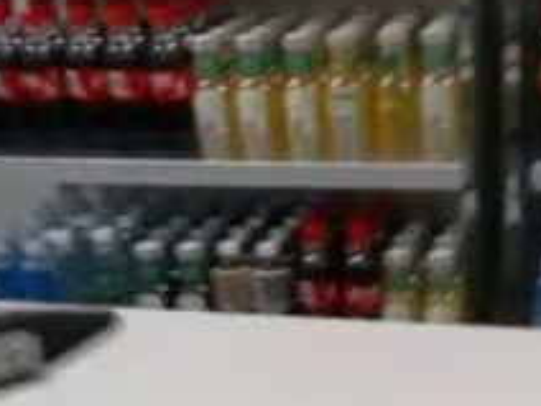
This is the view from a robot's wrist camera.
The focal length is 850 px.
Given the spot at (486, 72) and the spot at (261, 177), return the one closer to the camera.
The spot at (486, 72)

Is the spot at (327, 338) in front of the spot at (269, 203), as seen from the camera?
Yes

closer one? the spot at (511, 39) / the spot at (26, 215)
The spot at (511, 39)

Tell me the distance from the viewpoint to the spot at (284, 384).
531 mm

